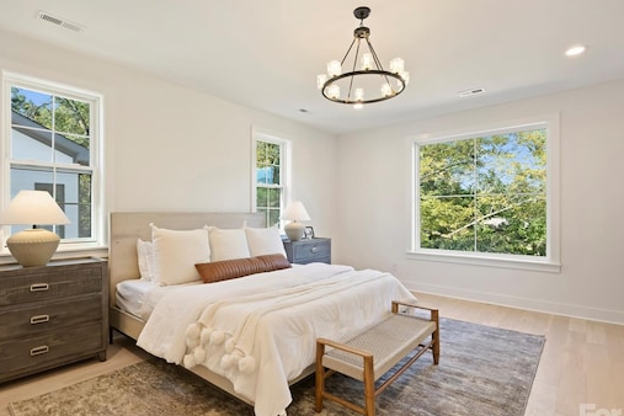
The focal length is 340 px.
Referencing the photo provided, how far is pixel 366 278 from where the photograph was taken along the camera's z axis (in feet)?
9.59

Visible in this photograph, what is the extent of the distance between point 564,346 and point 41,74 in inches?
204

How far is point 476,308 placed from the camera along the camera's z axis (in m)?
4.26

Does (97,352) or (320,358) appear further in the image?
(97,352)

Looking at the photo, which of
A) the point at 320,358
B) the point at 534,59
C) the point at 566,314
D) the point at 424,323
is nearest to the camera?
the point at 320,358

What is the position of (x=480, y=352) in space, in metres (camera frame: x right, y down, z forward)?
(1.48, 1.27, 2.91)

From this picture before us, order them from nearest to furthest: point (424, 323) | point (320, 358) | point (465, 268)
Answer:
point (320, 358) < point (424, 323) < point (465, 268)

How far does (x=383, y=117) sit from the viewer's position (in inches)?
197

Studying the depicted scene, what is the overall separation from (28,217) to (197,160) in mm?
1829

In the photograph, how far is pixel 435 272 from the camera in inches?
194

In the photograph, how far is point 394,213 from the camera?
17.5 ft

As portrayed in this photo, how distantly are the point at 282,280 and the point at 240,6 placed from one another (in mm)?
2050

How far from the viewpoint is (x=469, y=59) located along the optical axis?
311 centimetres

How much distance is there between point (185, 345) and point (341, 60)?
8.69 ft

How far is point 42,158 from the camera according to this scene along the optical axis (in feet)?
9.67

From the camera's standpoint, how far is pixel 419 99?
4189 mm

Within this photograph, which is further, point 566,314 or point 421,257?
point 421,257

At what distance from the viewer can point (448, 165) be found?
4972 mm

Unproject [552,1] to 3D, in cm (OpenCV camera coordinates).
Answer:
(161, -138, 226)

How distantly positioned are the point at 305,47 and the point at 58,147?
240cm

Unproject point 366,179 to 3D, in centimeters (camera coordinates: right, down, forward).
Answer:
(92, -48, 568)

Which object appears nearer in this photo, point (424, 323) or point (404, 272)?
point (424, 323)

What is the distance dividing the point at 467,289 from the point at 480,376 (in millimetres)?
2326
